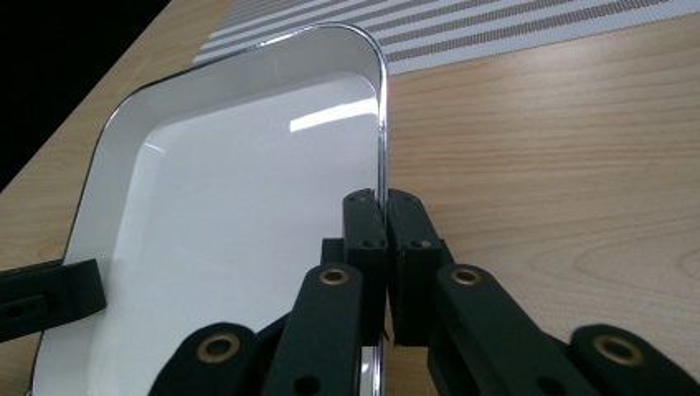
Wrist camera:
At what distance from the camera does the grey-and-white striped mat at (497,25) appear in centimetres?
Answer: about 22.8 cm
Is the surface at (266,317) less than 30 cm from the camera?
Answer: yep
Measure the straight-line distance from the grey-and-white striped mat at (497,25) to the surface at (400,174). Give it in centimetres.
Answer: about 12.6 cm
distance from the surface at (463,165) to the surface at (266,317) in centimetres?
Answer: about 11.4 cm
